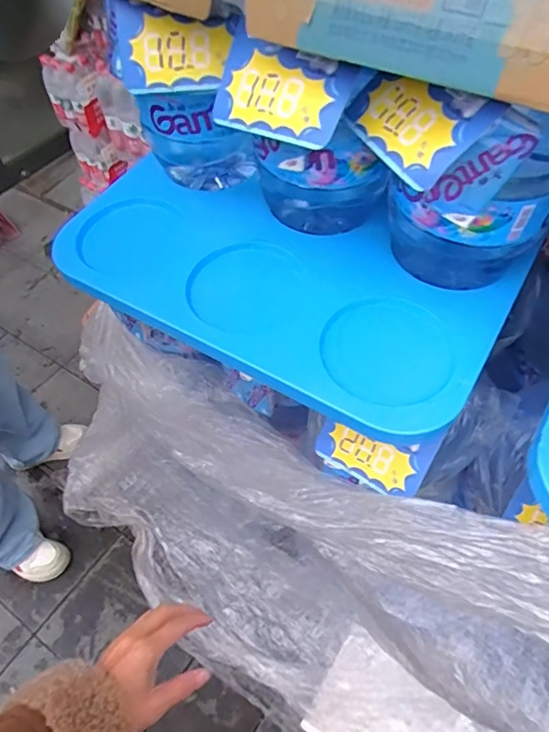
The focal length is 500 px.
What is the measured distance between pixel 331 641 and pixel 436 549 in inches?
29.47

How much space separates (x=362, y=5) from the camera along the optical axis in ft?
1.335

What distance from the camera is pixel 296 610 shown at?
1.190 meters

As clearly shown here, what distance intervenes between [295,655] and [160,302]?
2.886 feet

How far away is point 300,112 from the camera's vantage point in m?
0.481

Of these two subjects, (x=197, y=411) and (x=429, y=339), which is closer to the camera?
(x=429, y=339)

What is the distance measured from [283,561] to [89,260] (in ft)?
2.295

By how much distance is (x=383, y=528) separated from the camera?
55.4 centimetres

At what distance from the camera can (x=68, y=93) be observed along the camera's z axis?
1.484 metres

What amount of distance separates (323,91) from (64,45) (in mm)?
1192

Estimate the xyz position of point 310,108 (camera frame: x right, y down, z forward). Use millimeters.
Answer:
(35, -245, 477)

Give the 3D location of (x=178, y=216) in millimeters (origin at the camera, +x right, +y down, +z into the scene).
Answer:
(-147, -229, 768)

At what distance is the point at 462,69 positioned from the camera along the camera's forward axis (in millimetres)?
389

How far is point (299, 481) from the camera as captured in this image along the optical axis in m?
0.701

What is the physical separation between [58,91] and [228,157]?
41.85 inches

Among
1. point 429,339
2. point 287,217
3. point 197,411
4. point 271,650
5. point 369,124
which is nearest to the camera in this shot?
point 369,124

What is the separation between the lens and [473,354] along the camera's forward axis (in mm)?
575

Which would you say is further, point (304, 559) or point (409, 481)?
point (304, 559)

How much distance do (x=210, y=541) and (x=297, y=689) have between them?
0.389 metres

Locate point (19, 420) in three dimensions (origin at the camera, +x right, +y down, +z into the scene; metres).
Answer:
(-0.640, 0.137, 1.257)

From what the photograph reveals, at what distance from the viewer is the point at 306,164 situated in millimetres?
570

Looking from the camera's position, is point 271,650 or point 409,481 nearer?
point 409,481

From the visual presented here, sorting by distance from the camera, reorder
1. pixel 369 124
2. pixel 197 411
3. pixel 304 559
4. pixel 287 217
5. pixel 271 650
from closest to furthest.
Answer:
pixel 369 124 < pixel 287 217 < pixel 197 411 < pixel 304 559 < pixel 271 650
